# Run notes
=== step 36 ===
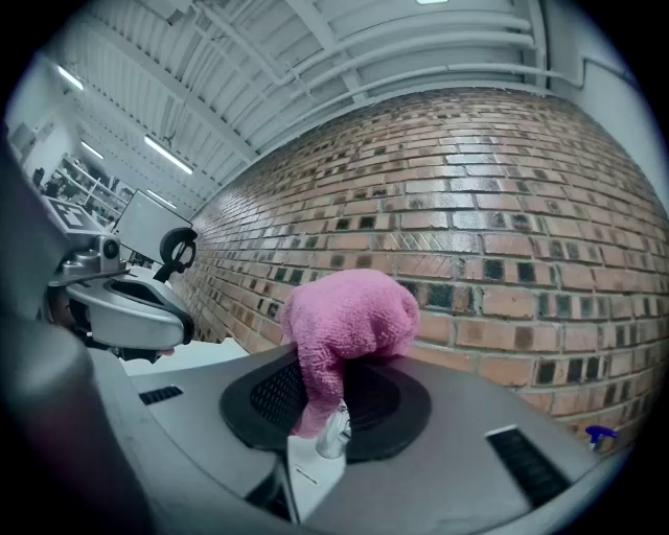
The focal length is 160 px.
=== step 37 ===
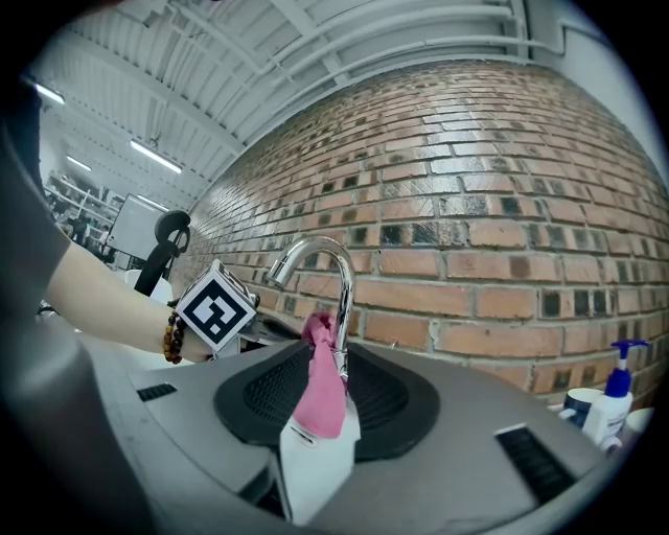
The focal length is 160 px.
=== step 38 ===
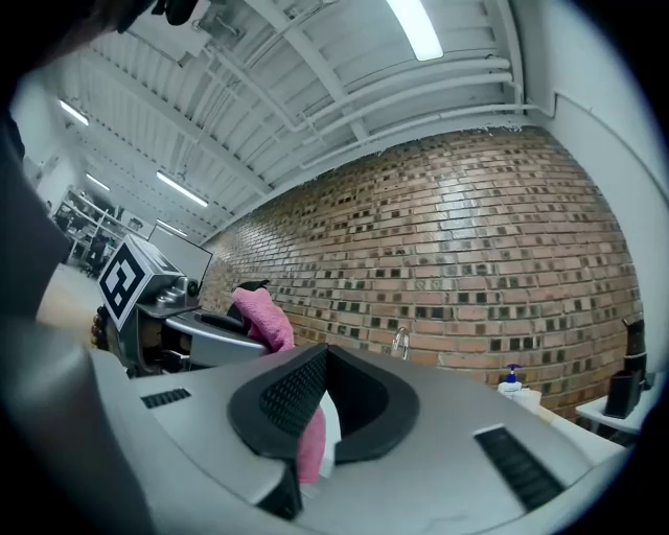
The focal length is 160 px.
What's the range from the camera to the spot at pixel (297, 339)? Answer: 34.1in
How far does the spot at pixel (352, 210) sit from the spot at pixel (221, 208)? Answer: 126.0in
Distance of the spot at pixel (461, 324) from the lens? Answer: 19.6in
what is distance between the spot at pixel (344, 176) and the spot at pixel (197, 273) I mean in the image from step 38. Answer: 105.9in
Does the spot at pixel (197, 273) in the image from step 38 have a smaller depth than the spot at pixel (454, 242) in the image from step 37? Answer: nope
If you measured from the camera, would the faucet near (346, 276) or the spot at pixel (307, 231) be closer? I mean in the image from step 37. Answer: the faucet near (346, 276)
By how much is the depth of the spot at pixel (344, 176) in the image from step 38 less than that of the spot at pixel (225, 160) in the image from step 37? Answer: 28.9in
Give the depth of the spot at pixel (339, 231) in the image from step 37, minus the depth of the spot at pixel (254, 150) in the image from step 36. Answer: -57.0in
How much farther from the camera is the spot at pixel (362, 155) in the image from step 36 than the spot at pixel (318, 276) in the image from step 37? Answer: 7.6in
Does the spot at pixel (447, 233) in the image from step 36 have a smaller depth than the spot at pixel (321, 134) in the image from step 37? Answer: yep
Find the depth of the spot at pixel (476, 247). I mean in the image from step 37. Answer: 8.7in
